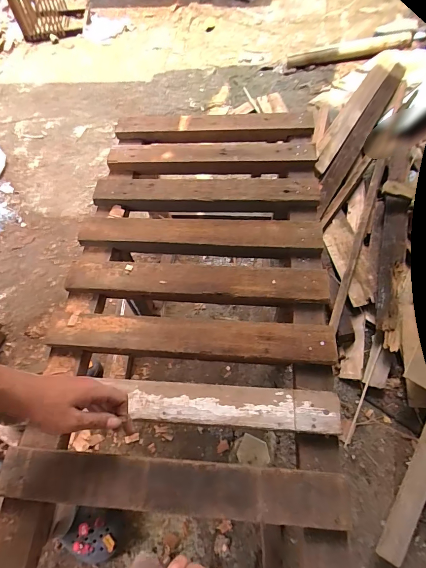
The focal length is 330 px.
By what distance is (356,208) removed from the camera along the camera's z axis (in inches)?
44.09

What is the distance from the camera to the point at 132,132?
794 mm

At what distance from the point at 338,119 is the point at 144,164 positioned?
0.845m

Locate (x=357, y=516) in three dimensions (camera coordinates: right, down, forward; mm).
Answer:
(326, 524, 755)

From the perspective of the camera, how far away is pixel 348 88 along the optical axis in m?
1.523

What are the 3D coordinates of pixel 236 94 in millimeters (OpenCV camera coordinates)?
(109, -868, 1534)

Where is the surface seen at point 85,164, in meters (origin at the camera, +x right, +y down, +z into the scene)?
(-0.522, -0.488, 1.373)

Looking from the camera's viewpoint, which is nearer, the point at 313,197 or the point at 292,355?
the point at 292,355

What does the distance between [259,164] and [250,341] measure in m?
0.397

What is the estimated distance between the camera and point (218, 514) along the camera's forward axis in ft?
1.363

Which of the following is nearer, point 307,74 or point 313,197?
point 313,197

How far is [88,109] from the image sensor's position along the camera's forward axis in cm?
160.5

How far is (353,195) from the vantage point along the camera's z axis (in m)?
1.157

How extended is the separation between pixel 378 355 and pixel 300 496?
55.4 centimetres

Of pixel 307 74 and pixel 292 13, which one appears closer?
pixel 307 74

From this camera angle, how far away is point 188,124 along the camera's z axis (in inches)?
30.83

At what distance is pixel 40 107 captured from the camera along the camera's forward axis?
5.142ft

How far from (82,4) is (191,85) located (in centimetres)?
126.1

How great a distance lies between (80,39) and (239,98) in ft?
3.704

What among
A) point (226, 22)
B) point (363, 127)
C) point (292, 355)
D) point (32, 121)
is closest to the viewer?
point (292, 355)

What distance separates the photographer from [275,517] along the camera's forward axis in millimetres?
409

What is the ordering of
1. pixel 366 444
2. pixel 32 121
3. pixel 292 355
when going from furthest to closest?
pixel 32 121, pixel 366 444, pixel 292 355

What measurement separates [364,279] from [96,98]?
1.483 meters
